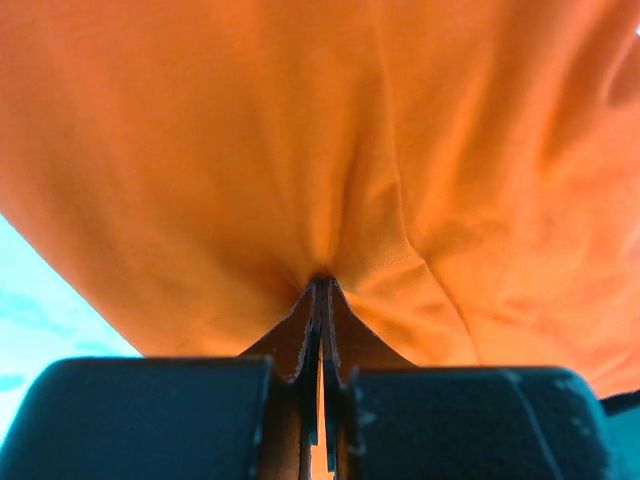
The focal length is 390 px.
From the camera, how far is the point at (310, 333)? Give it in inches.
~3.7 in
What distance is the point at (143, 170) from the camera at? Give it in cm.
~11.3 cm
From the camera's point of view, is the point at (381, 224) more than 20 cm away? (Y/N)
N
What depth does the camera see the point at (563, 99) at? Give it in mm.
~123 mm
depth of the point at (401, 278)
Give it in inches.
~5.6 in
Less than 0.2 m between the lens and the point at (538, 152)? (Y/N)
Y
